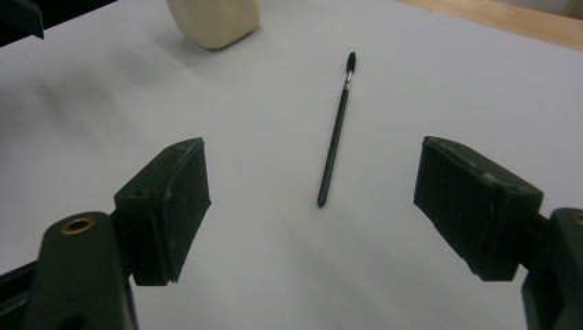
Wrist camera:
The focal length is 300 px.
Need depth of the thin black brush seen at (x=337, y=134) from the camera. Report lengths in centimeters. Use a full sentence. Measured from the camera, the thin black brush seen at (x=337, y=134) is 22.9 centimeters away.
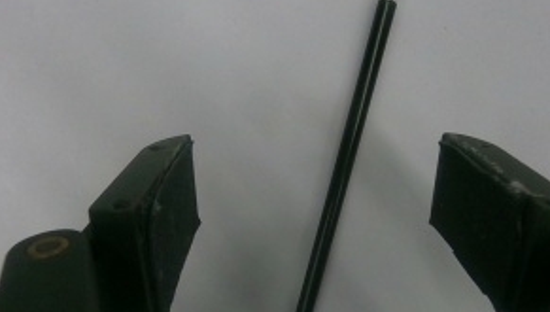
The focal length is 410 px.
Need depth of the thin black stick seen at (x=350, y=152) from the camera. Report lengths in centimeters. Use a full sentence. Measured from the camera, the thin black stick seen at (x=350, y=152) is 13.3 centimeters away.
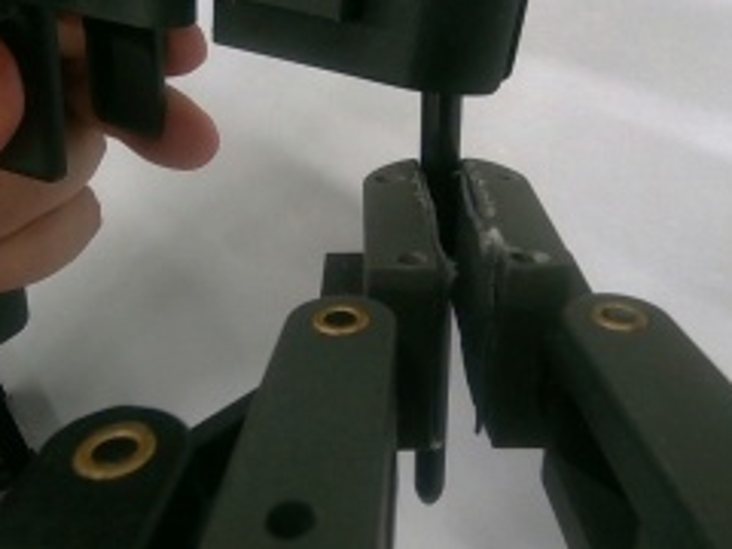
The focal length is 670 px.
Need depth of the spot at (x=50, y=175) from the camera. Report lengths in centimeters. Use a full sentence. Measured from the camera, the spot at (x=50, y=175) is 11.4 centimeters away.
